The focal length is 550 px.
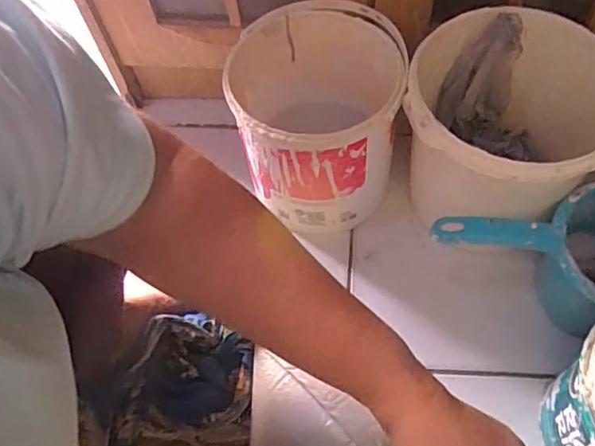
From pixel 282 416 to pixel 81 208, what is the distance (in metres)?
0.30

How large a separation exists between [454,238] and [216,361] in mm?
269

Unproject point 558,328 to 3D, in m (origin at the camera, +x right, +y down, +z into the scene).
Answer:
(0.280, 0.113, 0.556)

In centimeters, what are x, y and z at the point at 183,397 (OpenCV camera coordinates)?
(-10.9, 17.2, 54.5)

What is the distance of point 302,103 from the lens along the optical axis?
67.4 centimetres

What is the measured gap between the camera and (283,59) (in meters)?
0.63

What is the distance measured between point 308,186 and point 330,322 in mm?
275

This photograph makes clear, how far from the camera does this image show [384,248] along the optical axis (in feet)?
2.09

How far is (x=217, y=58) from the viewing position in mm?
676

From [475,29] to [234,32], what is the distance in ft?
0.89

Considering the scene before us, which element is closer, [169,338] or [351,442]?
[351,442]

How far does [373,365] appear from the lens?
1.041 feet

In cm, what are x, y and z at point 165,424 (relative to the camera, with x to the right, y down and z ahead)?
(-12.5, 19.5, 53.8)

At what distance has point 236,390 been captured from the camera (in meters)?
0.55

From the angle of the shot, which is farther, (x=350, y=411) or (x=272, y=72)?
(x=272, y=72)

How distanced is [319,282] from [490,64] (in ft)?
1.12

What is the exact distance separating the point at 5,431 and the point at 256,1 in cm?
53.5

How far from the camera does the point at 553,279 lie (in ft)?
1.88

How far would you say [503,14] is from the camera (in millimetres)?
529

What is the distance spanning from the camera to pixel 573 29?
527mm

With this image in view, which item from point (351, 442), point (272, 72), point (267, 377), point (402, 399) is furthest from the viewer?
point (272, 72)

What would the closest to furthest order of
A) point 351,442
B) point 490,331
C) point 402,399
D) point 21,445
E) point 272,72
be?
1. point 21,445
2. point 402,399
3. point 351,442
4. point 490,331
5. point 272,72

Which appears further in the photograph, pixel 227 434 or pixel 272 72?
pixel 272 72
